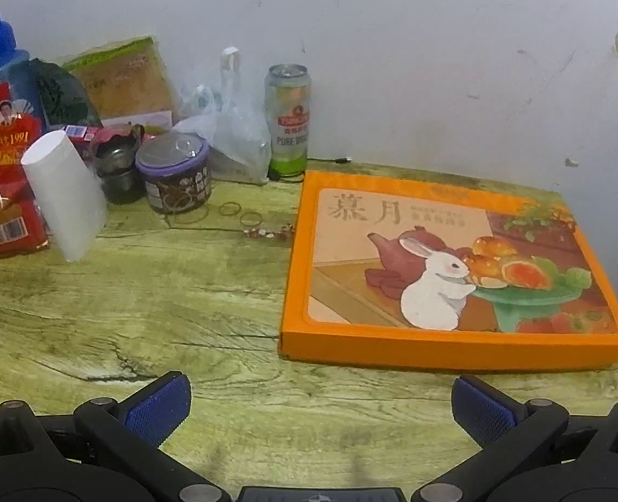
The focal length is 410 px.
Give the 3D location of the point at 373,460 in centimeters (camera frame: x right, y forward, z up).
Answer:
(5.7, 32.5, -18.6)

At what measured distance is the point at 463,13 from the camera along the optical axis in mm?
473

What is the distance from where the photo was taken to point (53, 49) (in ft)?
1.716

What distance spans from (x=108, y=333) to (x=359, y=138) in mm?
466

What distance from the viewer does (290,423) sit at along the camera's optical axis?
350mm

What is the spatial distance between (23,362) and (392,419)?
0.408 m

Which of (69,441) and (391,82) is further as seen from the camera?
(391,82)

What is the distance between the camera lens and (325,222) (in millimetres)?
460

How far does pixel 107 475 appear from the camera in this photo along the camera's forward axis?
59 mm

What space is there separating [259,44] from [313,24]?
0.084 meters

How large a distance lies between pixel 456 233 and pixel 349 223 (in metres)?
0.129

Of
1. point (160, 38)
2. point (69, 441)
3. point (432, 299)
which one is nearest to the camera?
point (69, 441)

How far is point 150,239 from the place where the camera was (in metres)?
0.519

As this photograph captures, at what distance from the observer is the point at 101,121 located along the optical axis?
614 millimetres

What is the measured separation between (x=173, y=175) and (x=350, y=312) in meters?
0.299

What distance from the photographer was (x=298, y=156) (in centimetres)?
60.5

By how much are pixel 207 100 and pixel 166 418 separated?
52.7cm

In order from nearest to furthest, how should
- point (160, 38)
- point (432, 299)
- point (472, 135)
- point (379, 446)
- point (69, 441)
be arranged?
point (69, 441)
point (379, 446)
point (432, 299)
point (160, 38)
point (472, 135)

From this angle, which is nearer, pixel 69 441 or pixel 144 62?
pixel 69 441

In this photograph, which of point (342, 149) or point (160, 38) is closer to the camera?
point (160, 38)

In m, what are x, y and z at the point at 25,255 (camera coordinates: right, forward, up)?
(-0.413, 0.491, 0.002)

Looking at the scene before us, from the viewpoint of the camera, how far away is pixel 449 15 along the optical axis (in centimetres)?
47.9

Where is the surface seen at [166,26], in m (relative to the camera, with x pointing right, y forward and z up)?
(-0.211, 0.514, 0.336)
